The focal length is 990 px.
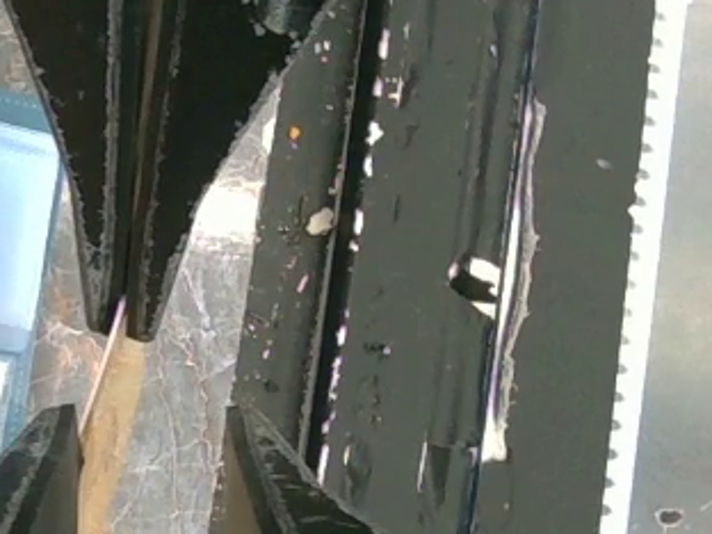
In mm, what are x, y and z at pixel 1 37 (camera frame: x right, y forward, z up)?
(-117, 314, 76)

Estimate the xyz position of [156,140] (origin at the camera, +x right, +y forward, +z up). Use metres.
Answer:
(-0.026, 0.129, 0.017)

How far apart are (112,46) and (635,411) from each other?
1.065 ft

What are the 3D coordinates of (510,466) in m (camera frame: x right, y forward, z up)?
(0.054, 0.374, -0.073)

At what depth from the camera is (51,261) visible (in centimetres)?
31.4

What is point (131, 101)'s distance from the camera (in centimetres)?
12.7

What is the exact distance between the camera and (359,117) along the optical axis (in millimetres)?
368

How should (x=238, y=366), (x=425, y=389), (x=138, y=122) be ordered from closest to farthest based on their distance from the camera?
(x=138, y=122), (x=238, y=366), (x=425, y=389)

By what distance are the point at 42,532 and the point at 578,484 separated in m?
0.314

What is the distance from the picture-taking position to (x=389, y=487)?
356 millimetres

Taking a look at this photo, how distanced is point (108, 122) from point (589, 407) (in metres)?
0.299

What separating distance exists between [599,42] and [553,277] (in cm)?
9.5

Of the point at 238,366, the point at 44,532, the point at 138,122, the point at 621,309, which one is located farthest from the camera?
the point at 621,309

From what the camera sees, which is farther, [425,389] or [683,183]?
[683,183]

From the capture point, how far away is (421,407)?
1.193 feet

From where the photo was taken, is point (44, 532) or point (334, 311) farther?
point (334, 311)

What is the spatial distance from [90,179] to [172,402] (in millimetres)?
202

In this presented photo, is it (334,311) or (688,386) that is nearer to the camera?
(334,311)

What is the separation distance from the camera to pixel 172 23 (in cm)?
11.4

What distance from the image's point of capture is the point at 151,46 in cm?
12.0

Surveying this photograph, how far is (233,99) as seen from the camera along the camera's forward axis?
0.404ft

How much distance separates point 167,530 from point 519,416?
13.7 cm

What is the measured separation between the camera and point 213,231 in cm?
33.9
